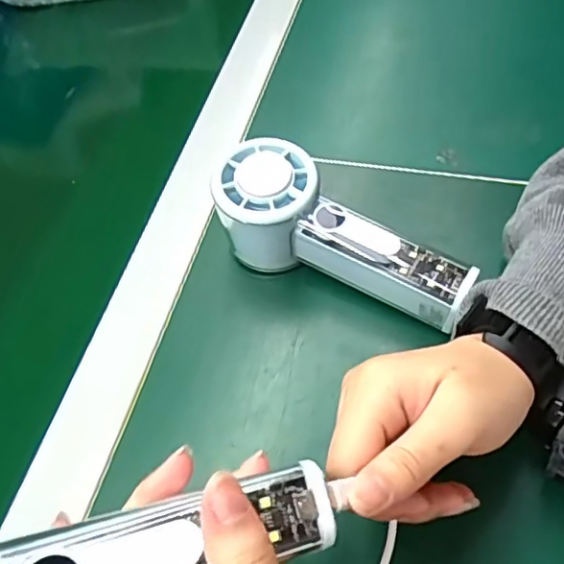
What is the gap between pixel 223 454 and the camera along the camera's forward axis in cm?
30.6

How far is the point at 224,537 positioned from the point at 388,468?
66 millimetres

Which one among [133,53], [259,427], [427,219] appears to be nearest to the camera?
[259,427]

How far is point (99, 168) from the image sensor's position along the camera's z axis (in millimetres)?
835

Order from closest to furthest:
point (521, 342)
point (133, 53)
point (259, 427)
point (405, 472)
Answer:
point (405, 472), point (521, 342), point (259, 427), point (133, 53)

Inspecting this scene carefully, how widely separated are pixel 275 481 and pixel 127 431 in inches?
4.96

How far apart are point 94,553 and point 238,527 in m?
0.041

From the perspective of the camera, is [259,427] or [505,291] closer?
[505,291]

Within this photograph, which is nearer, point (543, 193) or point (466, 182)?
point (543, 193)

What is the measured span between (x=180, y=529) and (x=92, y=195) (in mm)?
724

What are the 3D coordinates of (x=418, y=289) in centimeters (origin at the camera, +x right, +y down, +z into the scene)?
(7.2, 0.4, 30.3)

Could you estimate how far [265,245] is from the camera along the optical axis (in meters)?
0.351

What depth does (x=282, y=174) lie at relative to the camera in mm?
325

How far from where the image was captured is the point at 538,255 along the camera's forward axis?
27.9 centimetres

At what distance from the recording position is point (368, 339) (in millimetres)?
331

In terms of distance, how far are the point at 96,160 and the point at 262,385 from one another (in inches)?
23.40

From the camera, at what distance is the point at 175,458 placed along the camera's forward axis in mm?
226

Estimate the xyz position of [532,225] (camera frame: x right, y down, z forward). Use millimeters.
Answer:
(132, -29, 298)

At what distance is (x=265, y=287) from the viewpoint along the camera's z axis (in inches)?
14.06

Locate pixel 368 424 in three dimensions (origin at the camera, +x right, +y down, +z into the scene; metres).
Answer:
(0.034, 0.055, 0.223)

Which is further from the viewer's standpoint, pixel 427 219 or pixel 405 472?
pixel 427 219

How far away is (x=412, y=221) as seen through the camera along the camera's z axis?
1.237ft
